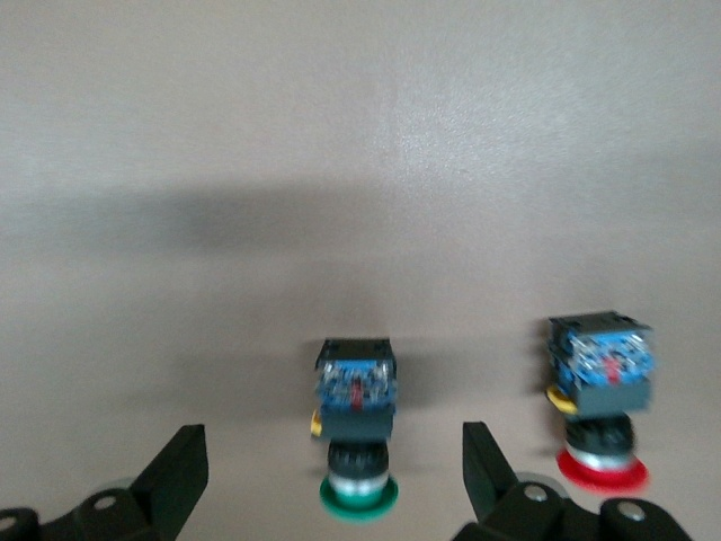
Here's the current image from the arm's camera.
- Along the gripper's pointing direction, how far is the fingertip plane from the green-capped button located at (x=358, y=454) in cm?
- That'd be 3.1 centimetres.
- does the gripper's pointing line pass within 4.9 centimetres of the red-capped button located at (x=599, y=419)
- Nope
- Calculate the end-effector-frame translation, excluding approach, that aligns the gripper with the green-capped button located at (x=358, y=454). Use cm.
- 0.9 centimetres to the right and 2.7 centimetres down, roughly.
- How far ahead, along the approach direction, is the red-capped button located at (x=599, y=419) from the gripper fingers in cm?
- Around 2.8 centimetres forward.
